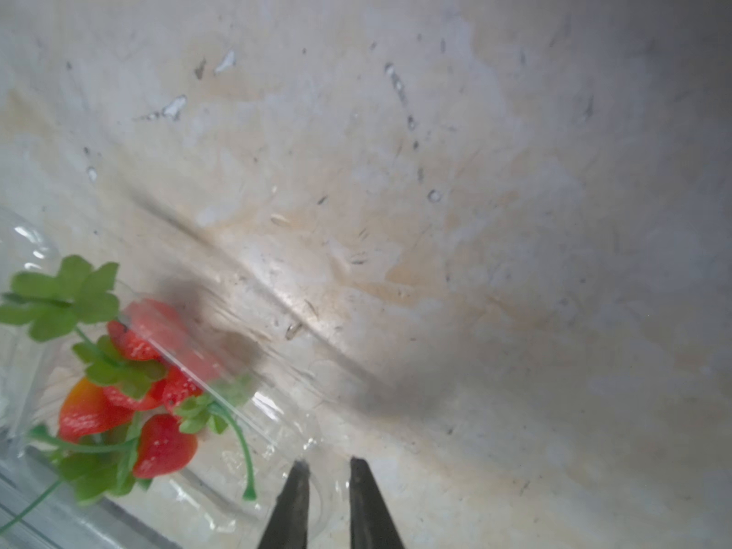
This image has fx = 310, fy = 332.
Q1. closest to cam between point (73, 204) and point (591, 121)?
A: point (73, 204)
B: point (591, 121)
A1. B: point (591, 121)

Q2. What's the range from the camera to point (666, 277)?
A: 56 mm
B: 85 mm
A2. B: 85 mm

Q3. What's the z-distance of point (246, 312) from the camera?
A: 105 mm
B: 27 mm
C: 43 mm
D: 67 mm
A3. A: 105 mm

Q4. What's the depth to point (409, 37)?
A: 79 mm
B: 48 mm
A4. A: 79 mm

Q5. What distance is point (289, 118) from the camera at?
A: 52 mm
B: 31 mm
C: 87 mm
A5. C: 87 mm

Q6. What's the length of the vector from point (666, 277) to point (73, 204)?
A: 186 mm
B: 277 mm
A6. A: 186 mm

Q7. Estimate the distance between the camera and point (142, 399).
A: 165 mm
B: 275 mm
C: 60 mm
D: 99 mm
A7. D: 99 mm

